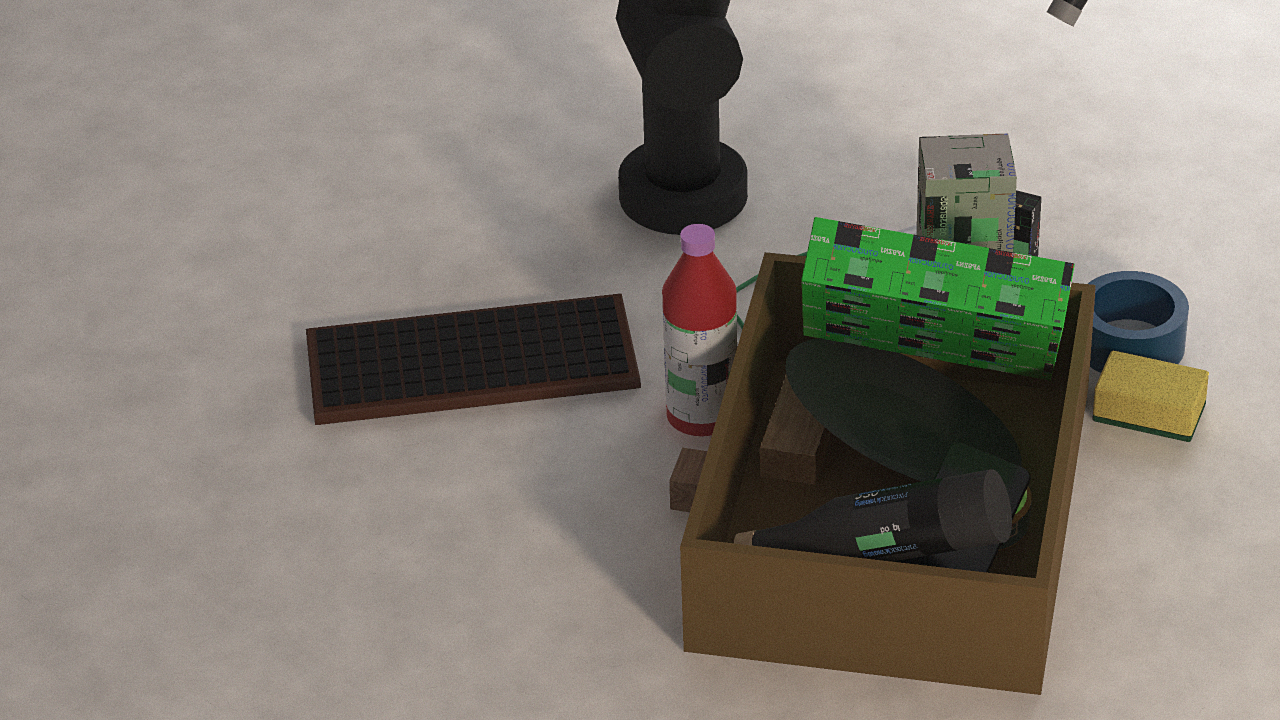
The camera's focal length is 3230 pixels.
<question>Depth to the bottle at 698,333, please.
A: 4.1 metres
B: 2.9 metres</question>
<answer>B</answer>
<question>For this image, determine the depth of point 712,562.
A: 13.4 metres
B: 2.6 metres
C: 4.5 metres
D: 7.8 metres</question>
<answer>B</answer>
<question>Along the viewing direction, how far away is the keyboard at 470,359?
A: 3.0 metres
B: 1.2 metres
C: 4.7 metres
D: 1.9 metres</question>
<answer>A</answer>
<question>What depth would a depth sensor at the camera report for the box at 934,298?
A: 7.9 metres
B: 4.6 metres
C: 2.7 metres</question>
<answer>C</answer>
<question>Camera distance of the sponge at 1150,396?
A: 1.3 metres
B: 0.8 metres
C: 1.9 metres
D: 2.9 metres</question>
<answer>D</answer>
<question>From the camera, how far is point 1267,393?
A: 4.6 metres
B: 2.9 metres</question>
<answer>B</answer>
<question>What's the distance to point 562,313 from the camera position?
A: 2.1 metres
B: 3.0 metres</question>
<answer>B</answer>
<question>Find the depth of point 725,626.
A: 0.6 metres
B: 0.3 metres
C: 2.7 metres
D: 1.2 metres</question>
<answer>C</answer>
